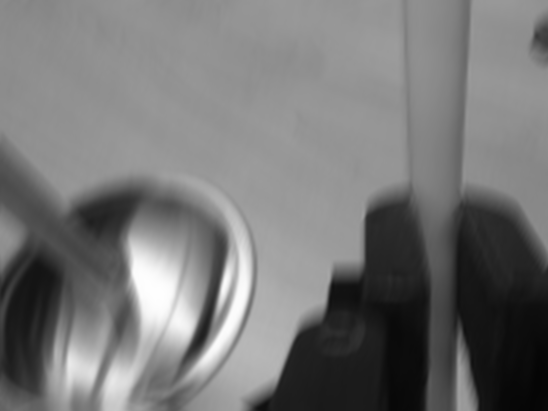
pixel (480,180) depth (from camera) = 0.31 m
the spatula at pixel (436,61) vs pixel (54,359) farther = pixel (54,359)
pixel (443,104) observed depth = 0.09 m
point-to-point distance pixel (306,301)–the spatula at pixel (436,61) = 0.23 m
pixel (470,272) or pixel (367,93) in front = pixel (470,272)
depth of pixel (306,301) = 0.30 m
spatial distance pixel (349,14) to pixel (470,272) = 0.37 m
